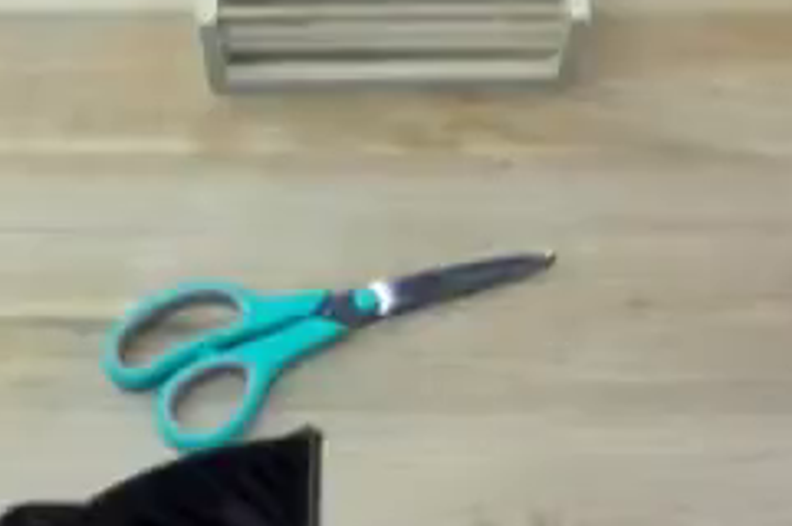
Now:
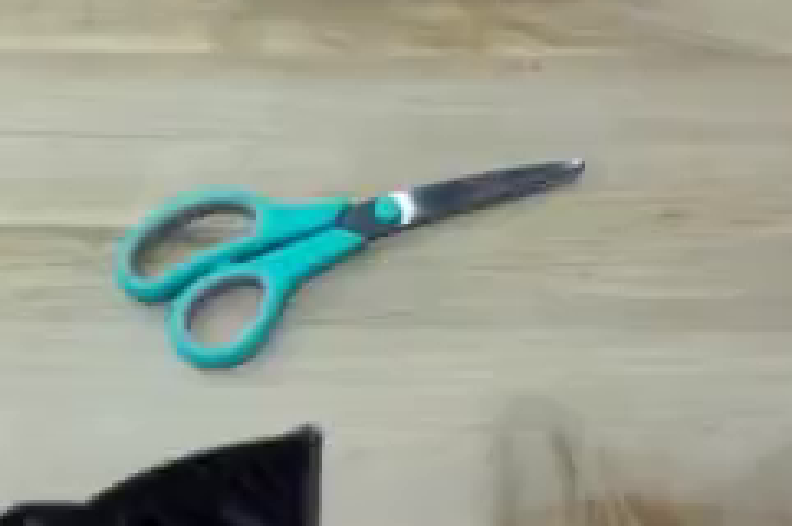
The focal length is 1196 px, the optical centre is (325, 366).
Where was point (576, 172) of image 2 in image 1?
[548, 263]
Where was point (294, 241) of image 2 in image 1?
[276, 330]
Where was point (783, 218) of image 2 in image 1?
[747, 305]
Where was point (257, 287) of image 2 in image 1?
[241, 375]
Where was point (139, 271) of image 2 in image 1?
[126, 360]
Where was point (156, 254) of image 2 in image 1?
[141, 344]
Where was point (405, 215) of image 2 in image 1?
[384, 304]
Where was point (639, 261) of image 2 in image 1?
[610, 347]
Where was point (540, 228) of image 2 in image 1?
[515, 316]
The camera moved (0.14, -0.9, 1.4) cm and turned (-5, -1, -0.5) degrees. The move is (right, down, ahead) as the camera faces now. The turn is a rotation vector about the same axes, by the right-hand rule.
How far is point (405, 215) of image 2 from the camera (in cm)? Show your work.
Match in image 1: (384, 304)
Lens distortion: small
Corrected for the turn = (384, 304) rotated by (5, 1, 0.5) degrees = (407, 199)
Parallax in y = 199 - 215 = -16 px
Pixels from centre = 199 - 366 = -167 px
Depth = (focal length * move down - pixels from centre * move ahead) / parallax = (1196 * (-0.9) - (-167) * 1.4) / (-16) = (-1076.4 - (-233.8)) / (-16) = -842.6 / (-16) = 52.7 cm
